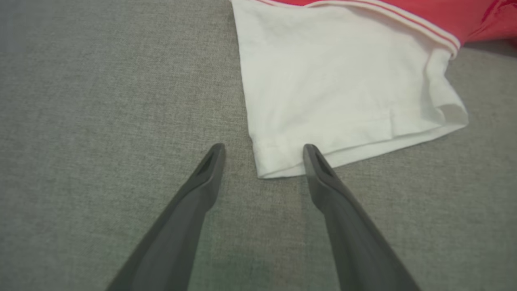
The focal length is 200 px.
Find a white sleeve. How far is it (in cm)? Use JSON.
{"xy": [343, 89], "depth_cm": 11.9}
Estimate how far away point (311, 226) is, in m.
0.097
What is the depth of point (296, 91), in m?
0.119
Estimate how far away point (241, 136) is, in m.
0.111
